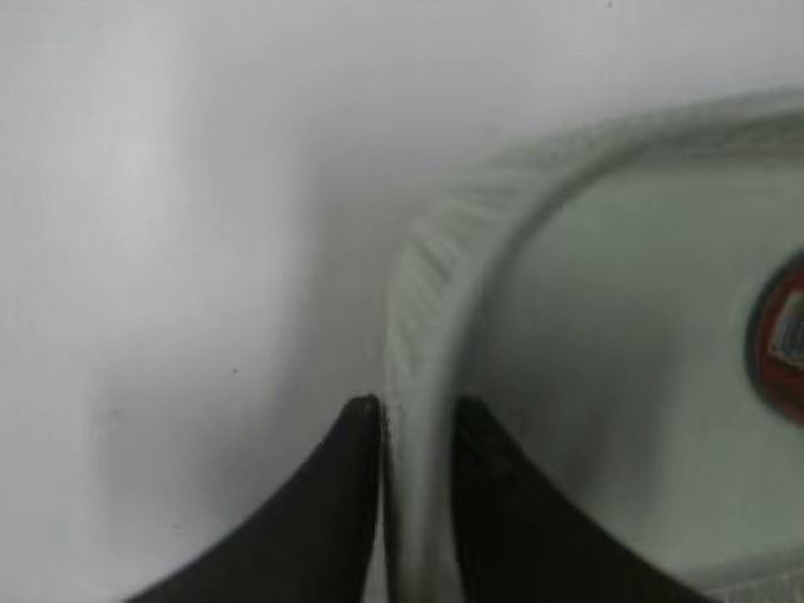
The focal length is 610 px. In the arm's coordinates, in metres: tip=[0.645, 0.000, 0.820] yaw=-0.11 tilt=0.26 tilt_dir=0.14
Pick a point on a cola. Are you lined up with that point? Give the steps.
Cola: pixel (782, 338)
Spot straight below the gripper: (376, 365)
Offset right in the picture ≈ 0.112 m
Offset up in the picture ≈ 0.001 m
Picture right, in the arm's axes = (cos(yaw), sin(yaw)) = (cos(-0.11), sin(-0.11)) = (0.994, -0.110)
Picture up, in the arm's axes = (-sin(yaw), cos(yaw)) = (0.110, 0.994)
Move = offset right * picture right + offset up * picture up = 0.112 * (0.994, -0.110) + 0.001 * (0.110, 0.994) = (0.111, -0.011) m
Goal = tip + move = (0.645, 0.000) + (0.111, -0.011) = (0.756, -0.011) m
Distance to move = sqrt(0.111^2 + (-0.011)^2) = 0.112 m
Lined up (within 0.02 m)? 0.112 >= 0.02, so no
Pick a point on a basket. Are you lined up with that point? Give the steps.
Basket: pixel (427, 302)
Spot straight below the gripper: (376, 365)
Offset right in the picture ≈ 0.013 m
Offset up in the picture ≈ 0.016 m
Picture right, in the arm's axes = (cos(yaw), sin(yaw)) = (cos(-0.11), sin(-0.11)) = (0.994, -0.110)
Picture up, in the arm's axes = (-sin(yaw), cos(yaw)) = (0.110, 0.994)
Move = offset right * picture right + offset up * picture up = 0.013 * (0.994, -0.110) + 0.016 * (0.110, 0.994) = (0.015, 0.014) m
Goal = tip + move = (0.645, 0.000) + (0.015, 0.014) = (0.660, 0.014) m
Distance to move = sqrt(0.015^2 + 0.014^2) = 0.021 m
Lined up (within 0.02 m)? 0.021 >= 0.02, so no
